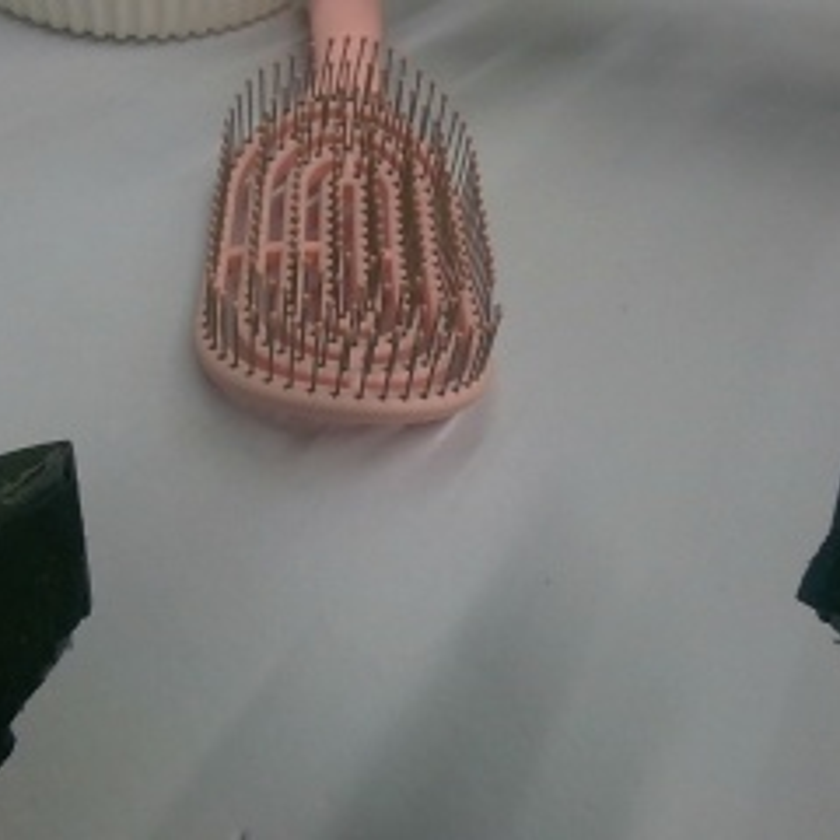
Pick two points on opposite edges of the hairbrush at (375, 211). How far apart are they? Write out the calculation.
Real size ≈ 8.1 cm
Opposite edges: (211, 211), (484, 211)
Size in pixels = 484 − 211 = 273 px
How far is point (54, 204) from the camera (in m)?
0.210
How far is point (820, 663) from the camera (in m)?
0.157
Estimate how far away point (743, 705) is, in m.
0.149
